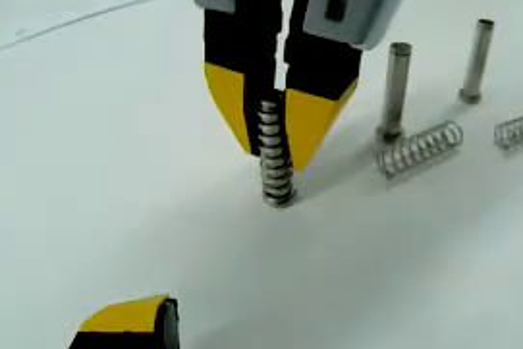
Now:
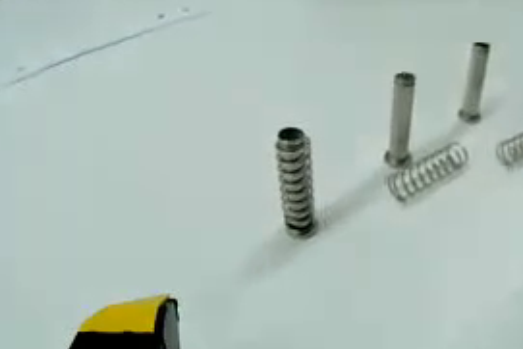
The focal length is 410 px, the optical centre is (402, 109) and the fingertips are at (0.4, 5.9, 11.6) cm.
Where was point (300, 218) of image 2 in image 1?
[278, 186]
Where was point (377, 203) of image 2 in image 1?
[362, 178]
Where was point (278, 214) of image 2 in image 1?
[257, 182]
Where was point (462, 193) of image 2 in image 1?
[454, 174]
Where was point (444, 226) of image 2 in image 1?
[435, 207]
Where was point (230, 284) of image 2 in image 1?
[205, 252]
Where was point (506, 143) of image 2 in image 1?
[505, 125]
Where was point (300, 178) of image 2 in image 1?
[278, 144]
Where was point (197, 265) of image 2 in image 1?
[174, 231]
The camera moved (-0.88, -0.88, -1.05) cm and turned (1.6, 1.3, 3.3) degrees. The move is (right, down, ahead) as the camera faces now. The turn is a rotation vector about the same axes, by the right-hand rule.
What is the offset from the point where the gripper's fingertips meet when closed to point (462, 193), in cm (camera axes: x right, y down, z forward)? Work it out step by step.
In image 1: (454, 174)
Lens distortion: small
With the camera's turn undone = (454, 174) rotated by (-1.6, -1.3, -3.3) degrees = (449, 183)
Parallax in x = 449 - 462 = -13 px
Pixels from centre = 449 - 402 = 47 px
Depth = (focal length × move right - pixels from centre × move ahead) / parallax = (410 × (-0.88) - 47 × (-1.05)) / (-13) = (-360.8 - (-49.35)) / (-13) = -311.45 / (-13) = 24.0 cm
Right of the camera ≈ 3.6 cm
Down from the camera ≈ 5.1 cm
From the fingertips = (right, down, depth) - fingertips = (3.6, 5.1, 24.0) - (0.4, 5.9, 11.6) = (3.2, -0.8, 12.4) cm
Between the fingers? no
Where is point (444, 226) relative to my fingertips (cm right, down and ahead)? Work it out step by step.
In image 1: (435, 207)
Lens distortion: too large to triangulate
Depth ≈ 21.1 cm
Right of the camera ≈ 2.3 cm
Down from the camera ≈ 6.2 cm
From the fingertips = (right, down, depth) - fingertips = (2.3, 6.2, 21.1) - (0.4, 5.9, 11.6) = (1.9, 0.3, 9.5) cm
Between the fingers? no
